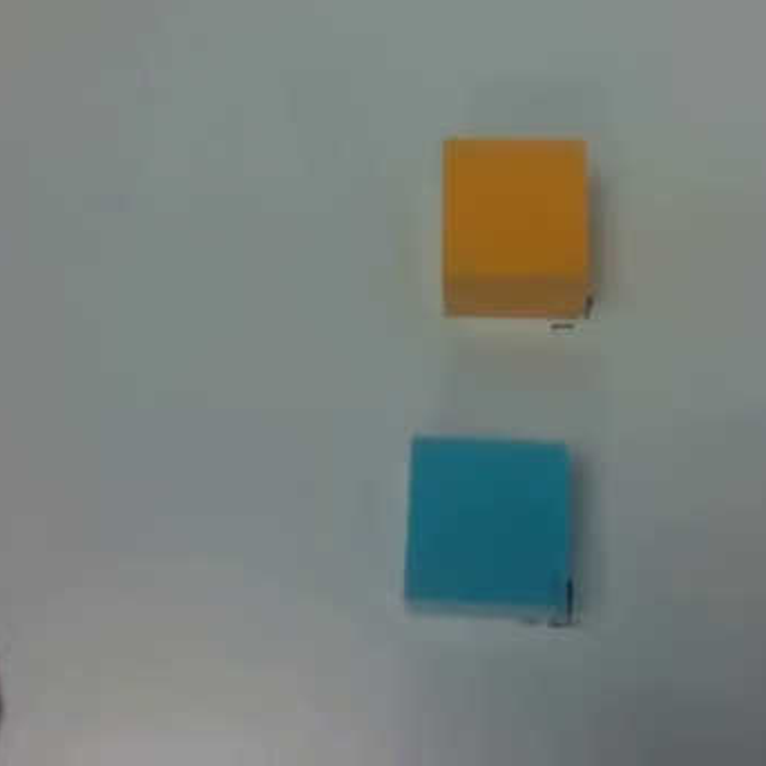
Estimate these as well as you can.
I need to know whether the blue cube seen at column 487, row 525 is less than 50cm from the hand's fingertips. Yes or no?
yes
